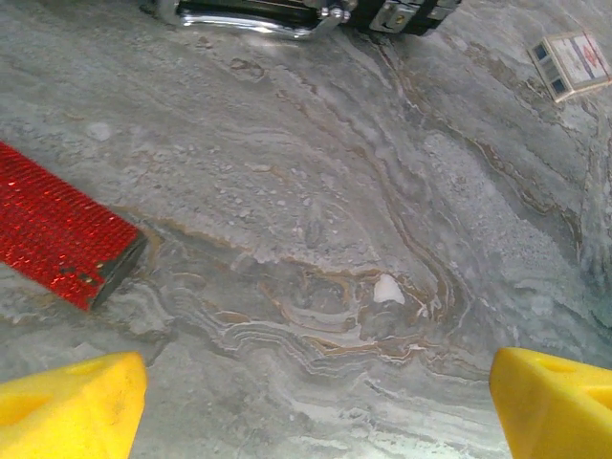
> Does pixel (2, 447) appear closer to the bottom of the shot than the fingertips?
yes
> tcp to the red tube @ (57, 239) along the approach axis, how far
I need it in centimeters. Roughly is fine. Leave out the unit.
5
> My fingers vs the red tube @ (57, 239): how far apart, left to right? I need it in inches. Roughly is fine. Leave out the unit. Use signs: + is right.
-4
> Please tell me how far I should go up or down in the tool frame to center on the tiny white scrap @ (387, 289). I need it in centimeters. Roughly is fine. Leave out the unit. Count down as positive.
6
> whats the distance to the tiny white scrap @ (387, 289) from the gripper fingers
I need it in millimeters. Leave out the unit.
141
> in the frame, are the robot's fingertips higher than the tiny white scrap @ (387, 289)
no
